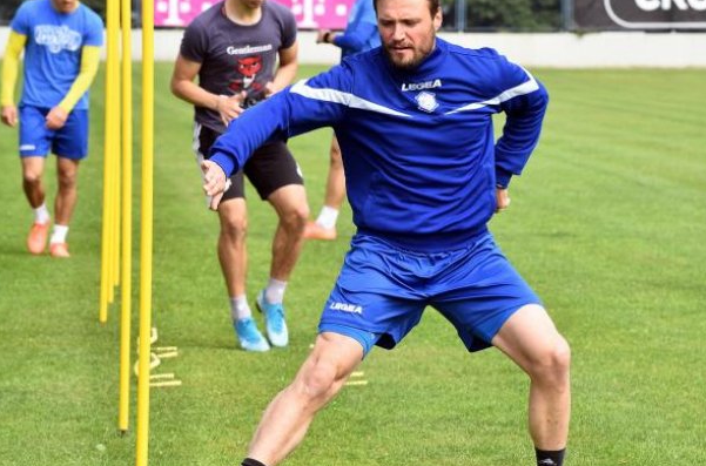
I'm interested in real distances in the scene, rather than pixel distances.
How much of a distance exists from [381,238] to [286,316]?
461 centimetres

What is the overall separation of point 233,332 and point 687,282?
11.6 ft

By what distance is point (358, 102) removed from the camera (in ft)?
20.4

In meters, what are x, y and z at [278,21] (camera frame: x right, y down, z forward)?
(-0.43, -1.23, 10.16)

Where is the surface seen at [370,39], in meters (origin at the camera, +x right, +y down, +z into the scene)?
(0.15, -1.60, 14.39)

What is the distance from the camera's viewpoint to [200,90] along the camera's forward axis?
32.0 feet

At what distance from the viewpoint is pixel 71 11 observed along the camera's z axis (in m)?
13.2

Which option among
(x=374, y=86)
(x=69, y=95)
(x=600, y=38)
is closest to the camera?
(x=374, y=86)

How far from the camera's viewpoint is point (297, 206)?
9953 millimetres

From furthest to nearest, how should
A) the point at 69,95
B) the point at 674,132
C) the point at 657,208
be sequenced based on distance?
the point at 674,132
the point at 657,208
the point at 69,95

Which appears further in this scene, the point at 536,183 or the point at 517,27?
the point at 517,27

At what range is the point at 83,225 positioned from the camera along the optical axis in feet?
50.0

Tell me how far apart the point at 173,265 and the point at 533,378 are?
6.98m

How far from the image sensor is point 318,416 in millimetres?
8264

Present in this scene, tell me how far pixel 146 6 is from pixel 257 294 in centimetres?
626

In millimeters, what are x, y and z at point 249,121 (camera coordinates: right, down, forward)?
(-363, -392, 6120)

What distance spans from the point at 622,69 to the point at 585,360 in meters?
32.3

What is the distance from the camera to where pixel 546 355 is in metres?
6.14

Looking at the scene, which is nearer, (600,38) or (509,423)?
(509,423)

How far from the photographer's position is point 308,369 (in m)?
6.13

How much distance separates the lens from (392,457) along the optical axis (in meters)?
7.45

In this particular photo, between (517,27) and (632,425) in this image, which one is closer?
(632,425)

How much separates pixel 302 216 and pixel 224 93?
0.83 meters
